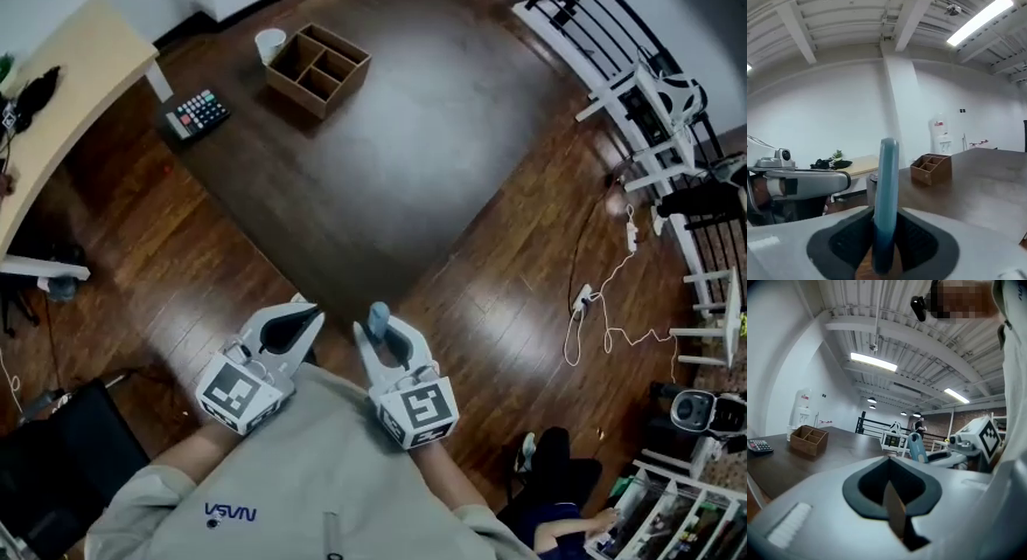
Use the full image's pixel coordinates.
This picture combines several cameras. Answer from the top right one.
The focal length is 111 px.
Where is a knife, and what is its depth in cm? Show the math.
Position in the image: (886, 204)
Edges: (875, 204), (898, 207)
Size in the image = √((898 − 875)² + (207 − 204)²) = 23 px
Real size ≈ 1.9 cm
Depth = focal length × real size ÷ size in the image = 111 × 1.9 ÷ 23 = 9.2 cm
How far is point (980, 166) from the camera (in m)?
0.571
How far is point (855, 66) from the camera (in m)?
1.798
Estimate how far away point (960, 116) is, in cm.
231.9
